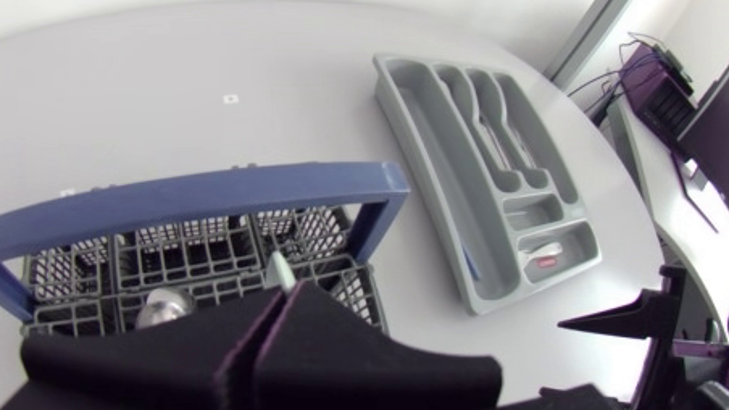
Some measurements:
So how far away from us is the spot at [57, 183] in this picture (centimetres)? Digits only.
29.2
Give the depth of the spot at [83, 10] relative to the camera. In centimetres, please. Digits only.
42.3
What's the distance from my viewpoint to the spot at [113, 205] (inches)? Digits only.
4.1
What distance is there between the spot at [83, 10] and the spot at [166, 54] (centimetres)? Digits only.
22.9
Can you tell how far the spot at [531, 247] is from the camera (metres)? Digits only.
0.454
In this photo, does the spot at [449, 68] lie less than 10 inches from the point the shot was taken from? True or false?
false
